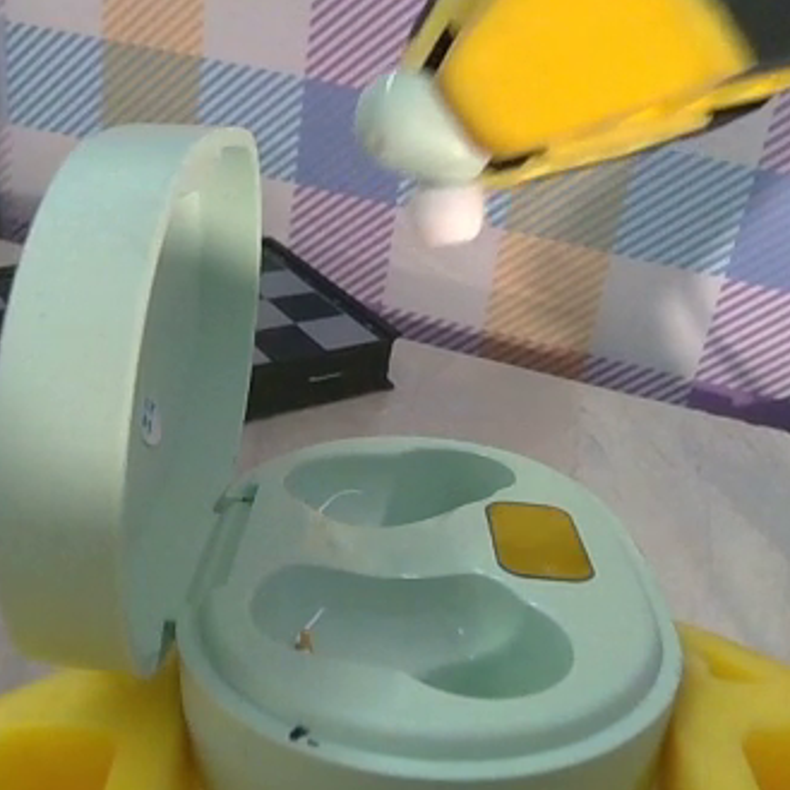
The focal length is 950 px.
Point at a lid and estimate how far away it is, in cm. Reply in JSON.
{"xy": [123, 373], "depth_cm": 5.5}
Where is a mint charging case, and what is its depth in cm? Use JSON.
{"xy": [421, 635], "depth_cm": 7.5}
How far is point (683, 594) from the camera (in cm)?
49.5
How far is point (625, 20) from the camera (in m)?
0.124
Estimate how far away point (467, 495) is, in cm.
9.5
